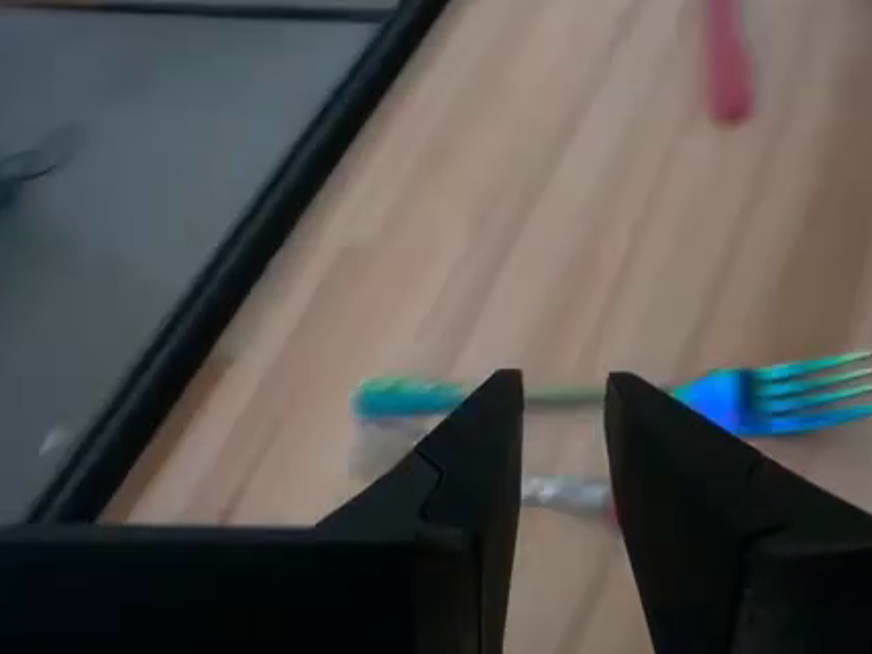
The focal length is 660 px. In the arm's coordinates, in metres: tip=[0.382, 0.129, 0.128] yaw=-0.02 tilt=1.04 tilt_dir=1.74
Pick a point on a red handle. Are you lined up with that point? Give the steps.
Red handle: at (730, 92)
Where the gripper would land if it went straight down: (676, 596)
Offset right in the image ≈ 0.059 m
Offset up in the image ≈ 0.214 m
Image right, in the arm's axes = (cos(yaw), sin(yaw)) = (cos(-0.02), sin(-0.02)) = (1.000, -0.020)
Image up, in the arm's axes = (-sin(yaw), cos(yaw)) = (0.020, 1.000)
Move = offset right × image right + offset up × image up = 0.059 × (1.000, -0.020) + 0.214 × (0.020, 1.000) = (0.063, 0.213) m
New position = tip + move = (0.382, 0.129) + (0.063, 0.213) = (0.445, 0.342) m
Distance to move = √(0.063² + 0.213²) = 0.222 m
Lined up (within 0.02 m)? 0.222 ≥ 0.02, so no
